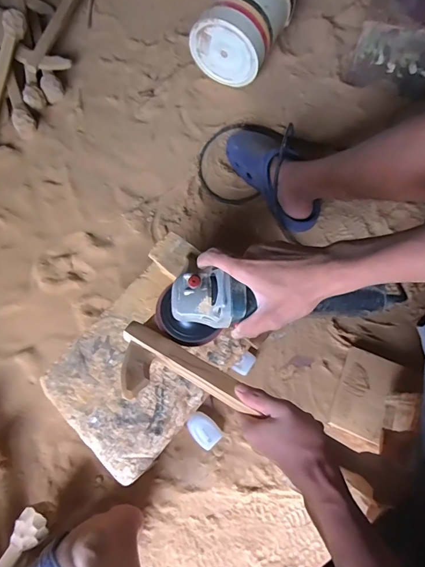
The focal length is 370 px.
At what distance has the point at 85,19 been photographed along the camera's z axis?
3.263 ft

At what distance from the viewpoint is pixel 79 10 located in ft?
3.272

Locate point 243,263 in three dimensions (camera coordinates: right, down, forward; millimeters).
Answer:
(33, -21, 402)

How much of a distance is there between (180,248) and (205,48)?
553 mm

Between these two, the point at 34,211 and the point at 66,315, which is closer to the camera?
the point at 66,315

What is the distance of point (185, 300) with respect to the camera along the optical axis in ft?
1.418

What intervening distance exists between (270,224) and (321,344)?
270 mm

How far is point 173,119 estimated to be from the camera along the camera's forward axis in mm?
901

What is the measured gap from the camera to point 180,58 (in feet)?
3.112

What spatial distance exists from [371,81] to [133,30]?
0.627m

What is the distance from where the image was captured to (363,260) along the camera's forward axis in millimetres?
366

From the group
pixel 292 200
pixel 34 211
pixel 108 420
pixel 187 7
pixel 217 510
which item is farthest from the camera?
pixel 187 7

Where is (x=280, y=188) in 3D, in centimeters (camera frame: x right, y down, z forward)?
(13.6, -18.9, 74.7)

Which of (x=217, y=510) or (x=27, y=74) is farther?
(x=27, y=74)

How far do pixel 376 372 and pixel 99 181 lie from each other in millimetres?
706

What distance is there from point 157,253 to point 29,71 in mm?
652

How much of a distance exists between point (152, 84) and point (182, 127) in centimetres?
15.3

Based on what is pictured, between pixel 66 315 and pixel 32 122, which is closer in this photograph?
pixel 66 315

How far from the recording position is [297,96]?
93.2 centimetres

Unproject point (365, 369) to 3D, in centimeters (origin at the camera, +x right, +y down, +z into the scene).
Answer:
(27.9, 15.7, 69.0)

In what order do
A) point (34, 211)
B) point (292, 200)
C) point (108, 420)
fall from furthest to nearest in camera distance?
1. point (34, 211)
2. point (292, 200)
3. point (108, 420)

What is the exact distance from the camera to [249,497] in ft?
2.099

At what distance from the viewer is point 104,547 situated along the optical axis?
48.7 cm
